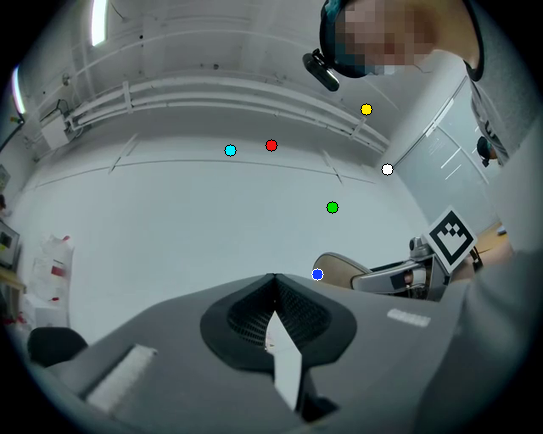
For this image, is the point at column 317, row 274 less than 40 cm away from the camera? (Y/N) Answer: Y
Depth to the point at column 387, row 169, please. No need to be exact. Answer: It's roughly 168 cm from the lens.
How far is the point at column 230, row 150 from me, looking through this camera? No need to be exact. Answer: 115 cm.
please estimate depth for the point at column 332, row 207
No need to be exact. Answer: The point at column 332, row 207 sits about 107 cm away.
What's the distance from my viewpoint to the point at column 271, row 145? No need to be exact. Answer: Close to 138 cm.
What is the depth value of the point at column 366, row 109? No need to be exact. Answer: Somewhere near 175 cm.
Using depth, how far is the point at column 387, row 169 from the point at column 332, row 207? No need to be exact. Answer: Just about 171 cm.
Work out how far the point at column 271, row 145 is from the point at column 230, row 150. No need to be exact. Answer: Straight line: 49 cm.
